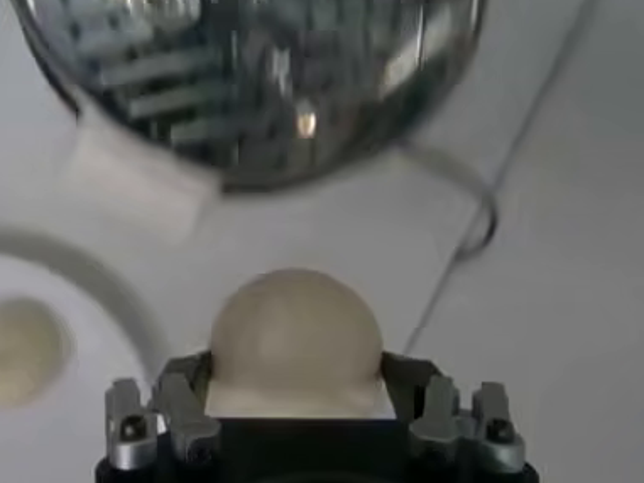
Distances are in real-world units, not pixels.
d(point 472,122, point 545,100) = 105 mm.
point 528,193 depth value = 664 mm.
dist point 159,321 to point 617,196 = 562 mm.
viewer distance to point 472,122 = 637 mm.
